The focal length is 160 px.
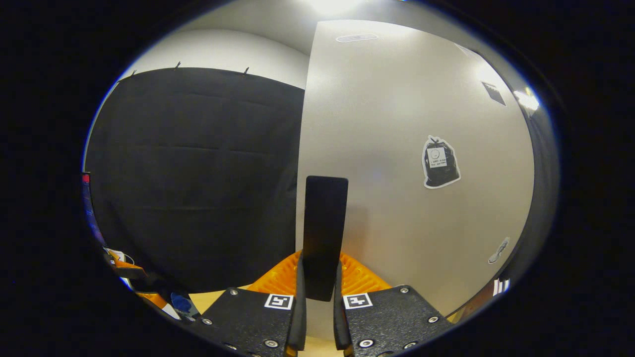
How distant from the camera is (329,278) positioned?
0.116 metres

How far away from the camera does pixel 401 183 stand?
0.443 ft

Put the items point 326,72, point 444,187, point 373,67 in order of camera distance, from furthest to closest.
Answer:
point 326,72 → point 373,67 → point 444,187

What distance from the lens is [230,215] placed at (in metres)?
0.686

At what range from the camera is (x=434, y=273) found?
103 mm

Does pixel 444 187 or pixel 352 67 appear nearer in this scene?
pixel 444 187

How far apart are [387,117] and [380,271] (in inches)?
7.35

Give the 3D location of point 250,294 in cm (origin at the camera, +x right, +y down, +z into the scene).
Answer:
(-3.8, 7.2, 6.1)

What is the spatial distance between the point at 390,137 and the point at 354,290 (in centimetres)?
15.0

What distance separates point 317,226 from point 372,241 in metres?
0.073

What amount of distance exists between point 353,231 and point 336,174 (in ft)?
0.248

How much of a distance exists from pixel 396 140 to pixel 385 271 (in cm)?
15.7

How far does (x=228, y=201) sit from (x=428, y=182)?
30.82 inches

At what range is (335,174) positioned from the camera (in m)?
0.180

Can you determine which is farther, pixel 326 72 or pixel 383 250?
pixel 326 72

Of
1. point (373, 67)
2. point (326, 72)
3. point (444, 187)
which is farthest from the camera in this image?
point (326, 72)

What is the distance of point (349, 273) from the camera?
0.325 feet

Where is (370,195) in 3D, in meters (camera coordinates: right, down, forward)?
(0.054, 0.015, 0.155)

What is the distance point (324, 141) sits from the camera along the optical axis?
188mm

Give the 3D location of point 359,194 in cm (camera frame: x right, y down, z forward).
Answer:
(4.4, 1.5, 16.3)

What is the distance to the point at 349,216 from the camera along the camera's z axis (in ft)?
0.555

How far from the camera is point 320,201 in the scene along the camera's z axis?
11.9 cm

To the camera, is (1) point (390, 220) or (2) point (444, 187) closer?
(2) point (444, 187)
